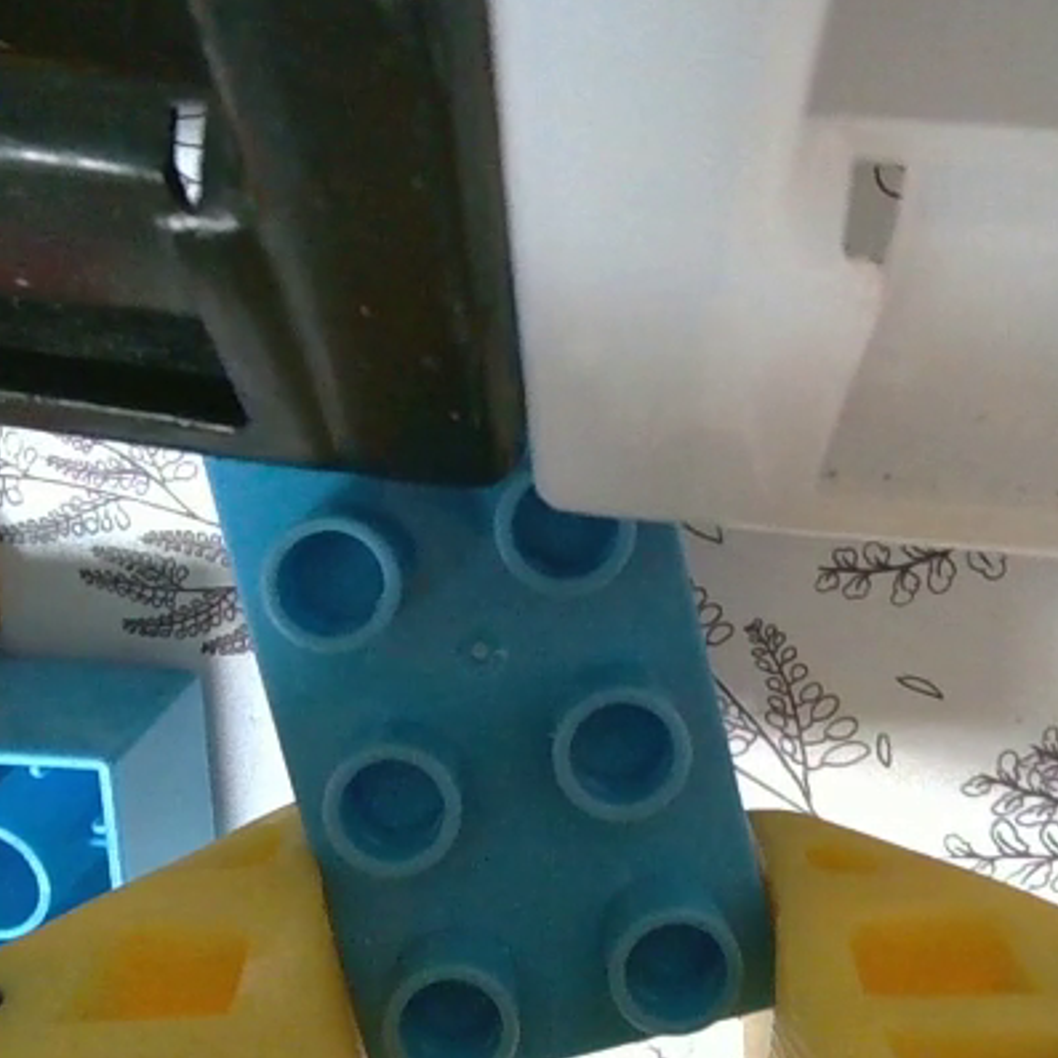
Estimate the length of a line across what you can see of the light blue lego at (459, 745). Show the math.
True span ≈ 3.1 cm
Endpoints: (294, 786), (711, 683)
Apparent span = √((711 - 294)² + (786 - 683)²) = 430 px
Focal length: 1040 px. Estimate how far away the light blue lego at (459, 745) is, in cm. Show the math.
Distance = focal length · true span / apparent span = 1040 · 3.1 / 430 = 7.5 cm
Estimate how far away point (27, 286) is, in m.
0.053
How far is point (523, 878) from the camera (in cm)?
7.5
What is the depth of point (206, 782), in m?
0.115
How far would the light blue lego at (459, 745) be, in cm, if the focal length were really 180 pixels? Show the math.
Distance = focal length · true span / apparent span = 180 · 3.1 / 430 = 1.3 cm
